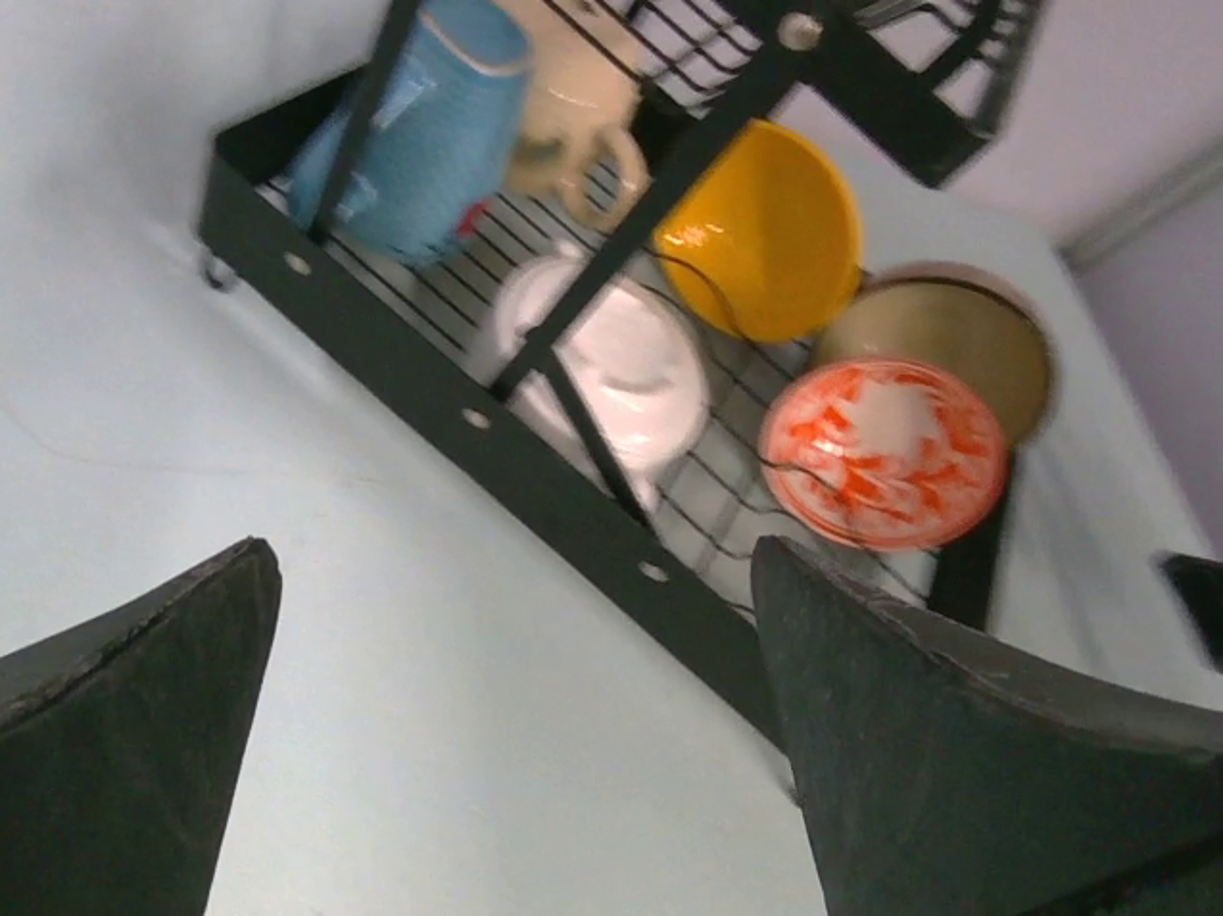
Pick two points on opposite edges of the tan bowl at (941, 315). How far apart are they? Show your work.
Real size ~ 10.7 cm
Edge pixels: (855, 301), (1055, 380)
Size in the image = sqrt((1055 - 855)**2 + (380 - 301)**2) = 215 px
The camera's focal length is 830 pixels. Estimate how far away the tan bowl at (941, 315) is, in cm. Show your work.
Depth = focal length * real size / size in the image = 830 * 10.7 / 215 = 41.3 cm
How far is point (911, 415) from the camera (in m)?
0.45
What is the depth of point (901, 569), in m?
0.47
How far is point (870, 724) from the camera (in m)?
0.10
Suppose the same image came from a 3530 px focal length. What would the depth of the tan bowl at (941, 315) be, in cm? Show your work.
Depth = focal length * real size / size in the image = 3530 * 10.7 / 215 = 175.7 cm
